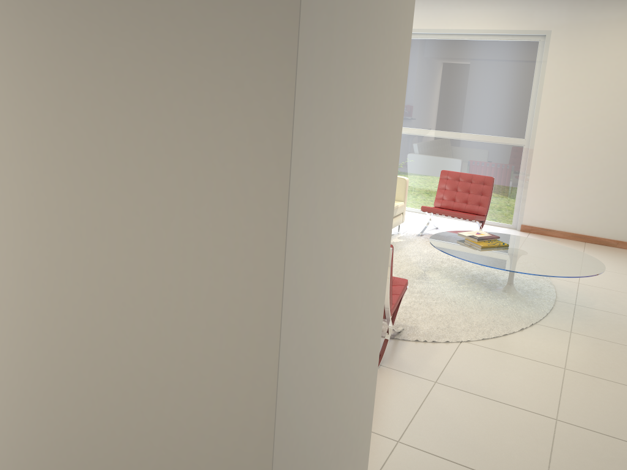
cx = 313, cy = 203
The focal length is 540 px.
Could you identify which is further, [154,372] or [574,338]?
[574,338]

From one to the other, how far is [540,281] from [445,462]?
10.8ft

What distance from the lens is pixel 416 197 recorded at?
832 centimetres

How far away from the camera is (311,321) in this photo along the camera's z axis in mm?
1583

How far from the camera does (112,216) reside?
1659 millimetres

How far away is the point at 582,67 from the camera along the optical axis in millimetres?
6948

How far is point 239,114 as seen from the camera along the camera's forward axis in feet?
4.54

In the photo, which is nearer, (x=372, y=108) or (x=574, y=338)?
(x=372, y=108)

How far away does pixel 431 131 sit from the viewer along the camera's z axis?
804 cm

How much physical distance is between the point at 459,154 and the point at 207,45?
273 inches

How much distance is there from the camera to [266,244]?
1.40 meters

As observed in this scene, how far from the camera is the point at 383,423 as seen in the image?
2.93m

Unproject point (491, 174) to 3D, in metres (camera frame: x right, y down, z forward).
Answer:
(2.55, -0.41, 7.74)

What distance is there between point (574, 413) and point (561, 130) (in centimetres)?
490

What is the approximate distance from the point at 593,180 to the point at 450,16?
116 inches

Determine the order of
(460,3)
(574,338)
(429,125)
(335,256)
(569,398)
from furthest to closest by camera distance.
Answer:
(429,125), (460,3), (574,338), (569,398), (335,256)

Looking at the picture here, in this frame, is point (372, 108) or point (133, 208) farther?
point (372, 108)

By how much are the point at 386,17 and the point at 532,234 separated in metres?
6.48

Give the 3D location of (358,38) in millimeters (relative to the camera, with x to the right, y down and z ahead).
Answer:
(130, -474, 1566)

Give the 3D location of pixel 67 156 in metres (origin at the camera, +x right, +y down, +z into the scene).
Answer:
(-0.78, -0.15, 1.72)

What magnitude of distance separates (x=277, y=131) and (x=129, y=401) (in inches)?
41.2

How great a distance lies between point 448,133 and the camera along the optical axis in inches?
312

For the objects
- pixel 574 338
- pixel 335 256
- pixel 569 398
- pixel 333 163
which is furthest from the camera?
pixel 574 338
